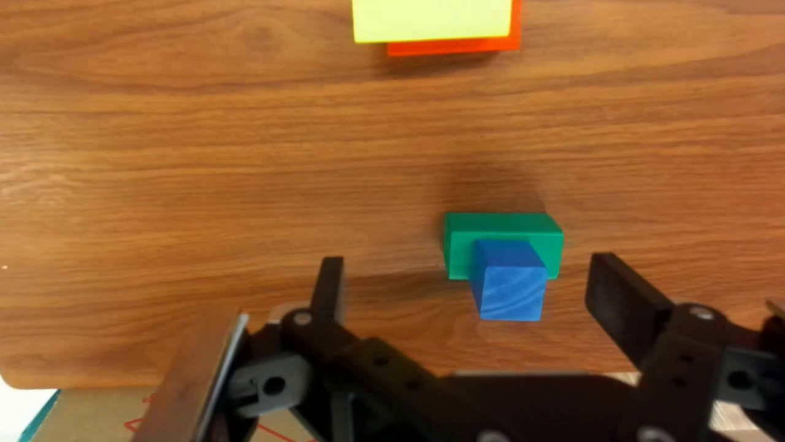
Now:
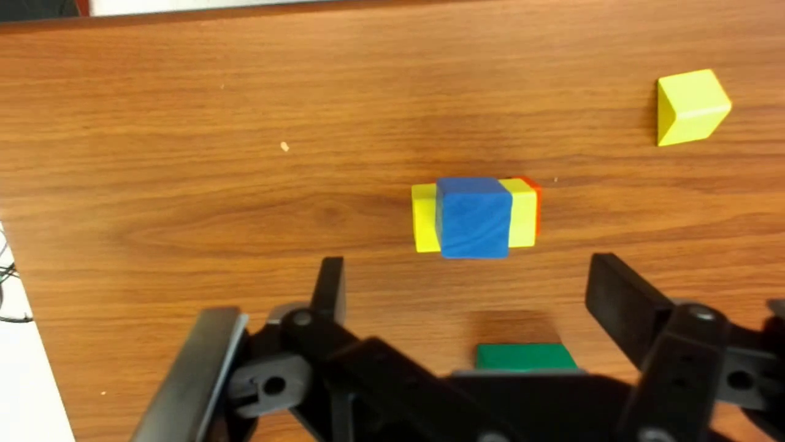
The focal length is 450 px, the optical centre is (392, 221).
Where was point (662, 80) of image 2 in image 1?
out of view
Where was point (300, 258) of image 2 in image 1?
[228, 96]
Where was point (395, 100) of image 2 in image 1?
out of view
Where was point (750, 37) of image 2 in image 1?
out of view
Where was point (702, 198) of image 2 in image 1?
[728, 22]
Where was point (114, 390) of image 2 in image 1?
[18, 266]
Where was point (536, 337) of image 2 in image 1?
[516, 208]
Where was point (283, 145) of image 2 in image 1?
out of view
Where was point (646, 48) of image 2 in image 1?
out of view
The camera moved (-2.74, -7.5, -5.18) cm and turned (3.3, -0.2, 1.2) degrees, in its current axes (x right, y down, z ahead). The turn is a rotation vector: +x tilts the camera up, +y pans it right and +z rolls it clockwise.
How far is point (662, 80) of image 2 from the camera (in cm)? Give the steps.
In image 1: out of view, so can't triangulate
Estimated depth ≈ 25.5 cm
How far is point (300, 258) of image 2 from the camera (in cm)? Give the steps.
In image 1: (228, 96)
Lens distortion: small
With the camera's turn undone = (228, 96) rotated by (-3.3, 0.2, -1.2) degrees = (230, 127)
Shift in y = 127 − 258 = -131 px
Pixels from centre = 127 − 221 = -94 px
Depth = (focal length × move down − pixels from centre × move ahead) / shift = (450 × (-7.5) − (-94) × (-5.18)) / (-131) = (-3375 − 486.92) / (-131) = -3861.92 / (-131) = 29.5 cm
